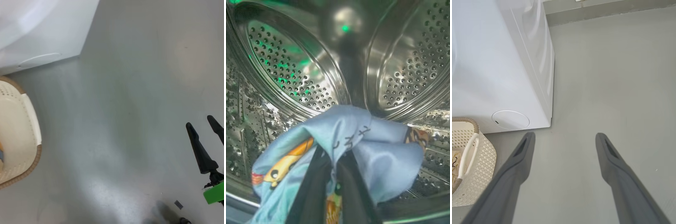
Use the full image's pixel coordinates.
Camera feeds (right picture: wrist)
Q: Camera distance of the round cover at (x=510, y=119)?
A: 43.1 cm.
Q: Compute the depth of the surface at (x=667, y=206) in camera coordinates.
A: 31.5 cm.
Q: Compare the depth of the surface at (x=512, y=75) and the surface at (x=552, y=162). Which is farther?
A: The surface at (x=552, y=162).
Q: Which is nearer in depth, the surface at (x=505, y=183) or the surface at (x=471, y=192)?
A: The surface at (x=505, y=183).
Q: Looking at this photo, what's the depth of the surface at (x=663, y=37)?
A: 65.3 cm.
Q: Estimate how far the round cover at (x=510, y=119) lies from the surface at (x=663, y=37) in the physical scene.
A: 70.9 cm.
Q: What depth would a depth sensor at the camera report for the surface at (x=567, y=90)?
A: 57.0 cm.
